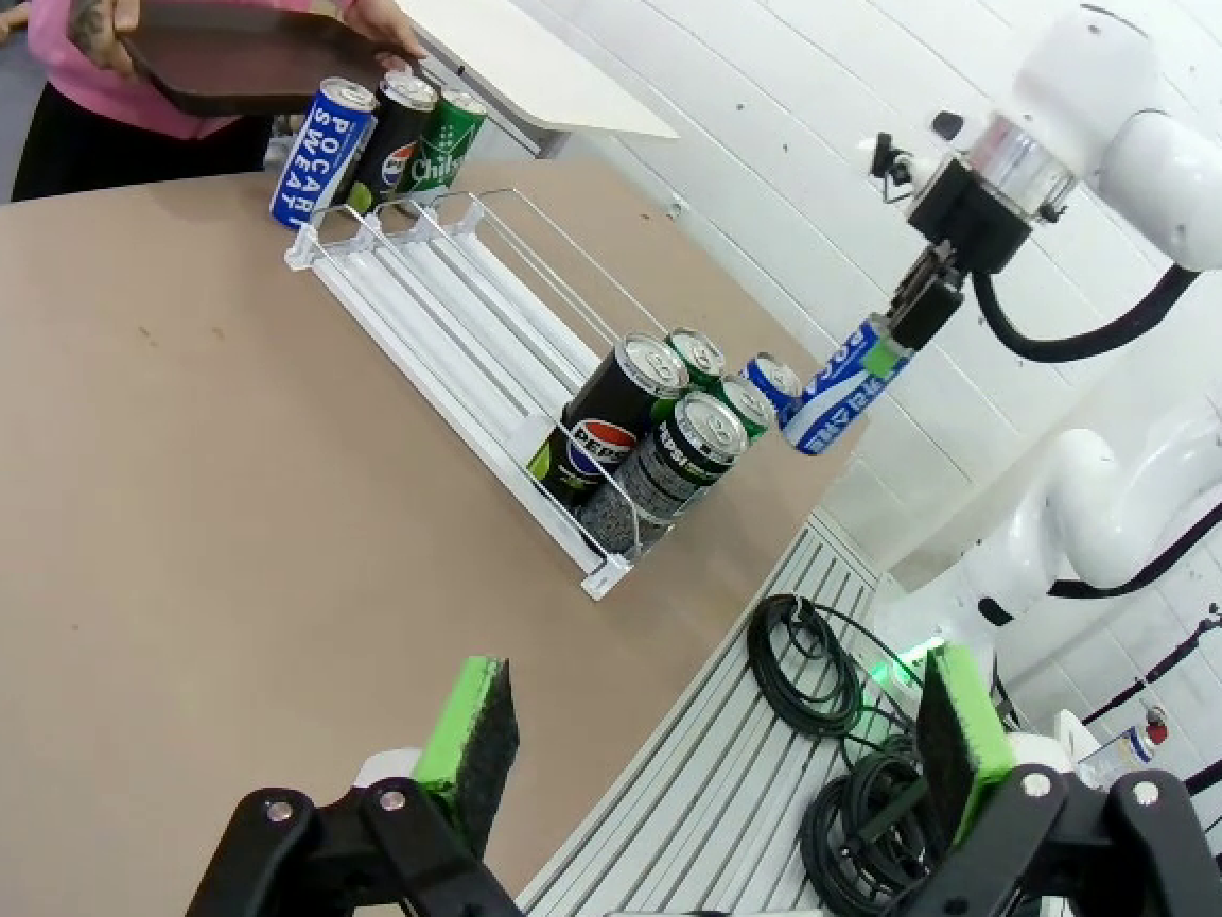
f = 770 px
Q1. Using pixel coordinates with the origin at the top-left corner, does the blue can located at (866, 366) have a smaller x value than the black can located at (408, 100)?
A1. no

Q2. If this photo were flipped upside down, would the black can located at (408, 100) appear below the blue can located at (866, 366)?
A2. yes

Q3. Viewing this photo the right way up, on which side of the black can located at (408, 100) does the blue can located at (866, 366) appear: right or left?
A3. right

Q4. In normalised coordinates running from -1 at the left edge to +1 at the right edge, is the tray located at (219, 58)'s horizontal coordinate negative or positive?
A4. negative

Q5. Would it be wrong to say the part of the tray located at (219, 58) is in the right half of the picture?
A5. yes

